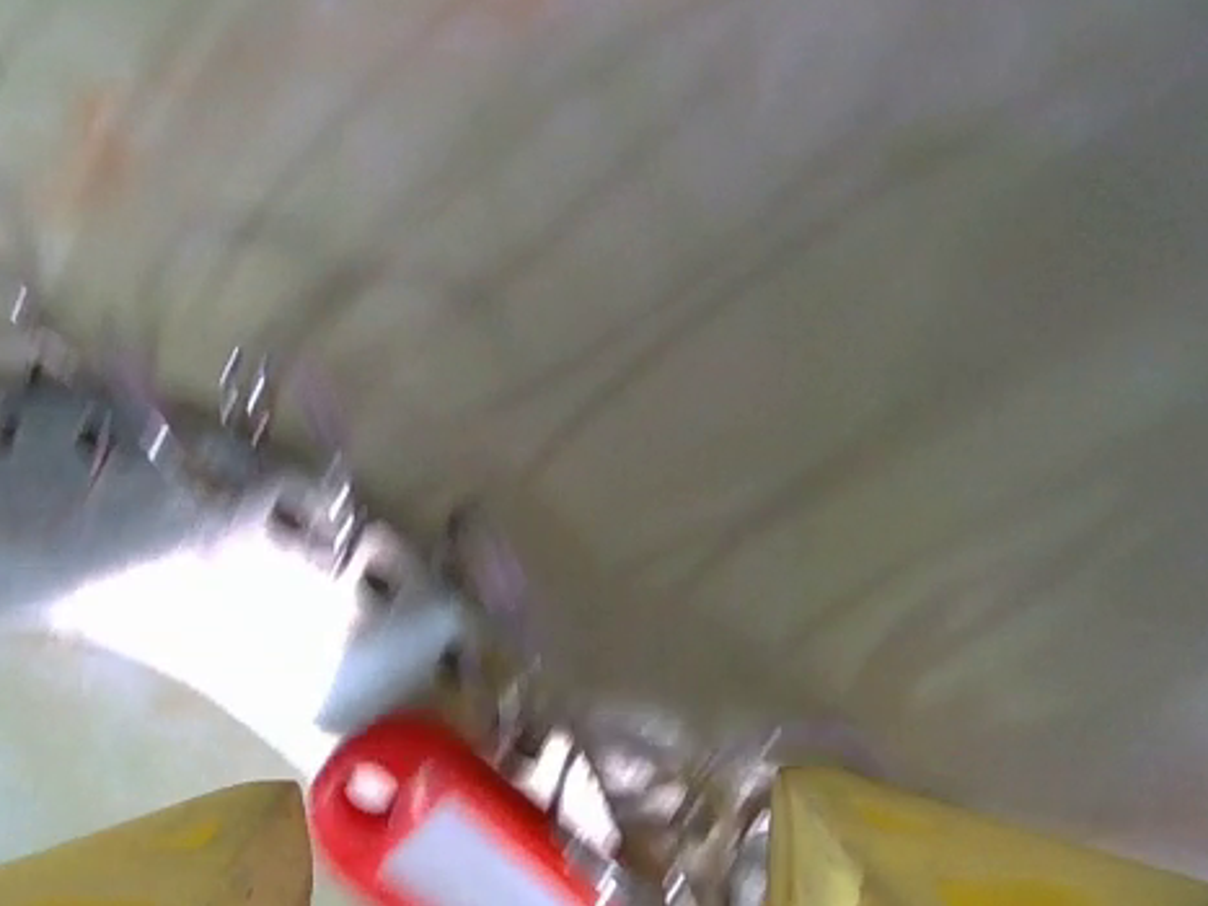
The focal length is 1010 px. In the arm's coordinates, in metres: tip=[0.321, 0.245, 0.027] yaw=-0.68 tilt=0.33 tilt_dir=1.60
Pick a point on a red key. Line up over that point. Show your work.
Red key: at (513, 891)
Spot straight below the gripper: (565, 746)
Gap right in the image ≈ -0.005 m
Gap up in the image ≈ -0.016 m
Image right, in the arm's axes = (cos(yaw), sin(yaw)) = (cos(-0.68), sin(-0.68)) = (0.778, -0.629)
Image up, in the arm's axes = (-sin(yaw), cos(yaw)) = (0.629, 0.778)
Move = gap right · image right + gap up · image up = -0.005 · (0.778, -0.629) + (-0.016) · (0.629, 0.778) = (-0.014, -0.009) m
New position = tip + move = (0.321, 0.245) + (-0.014, -0.009) = (0.307, 0.236) m
Distance to move = √((-0.014)² + (-0.009)²) = 0.017 m
Already lined up (within 0.02 m)? 0.017 < 0.02, so yes
